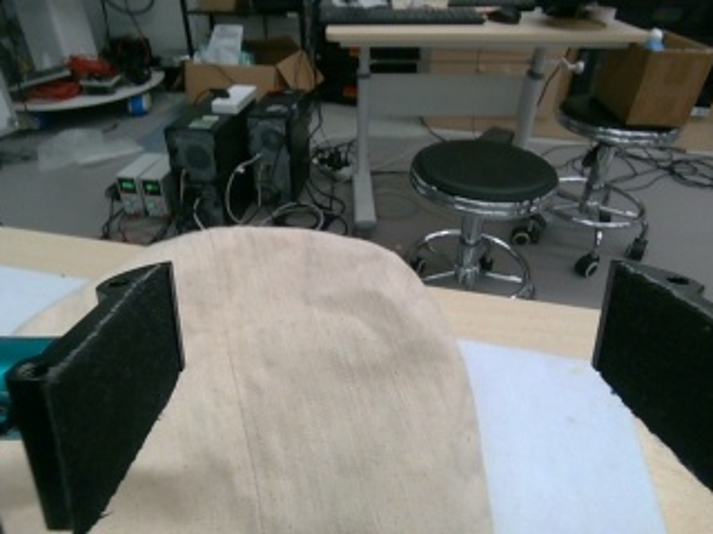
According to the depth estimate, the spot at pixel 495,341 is 13.4 in from the camera.
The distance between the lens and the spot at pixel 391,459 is 7.0 in.
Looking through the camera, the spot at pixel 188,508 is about 6.7 in away.
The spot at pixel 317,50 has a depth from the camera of 101.1 in.
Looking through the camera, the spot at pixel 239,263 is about 9.0 in away.
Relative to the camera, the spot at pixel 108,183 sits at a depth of 78.8 in.
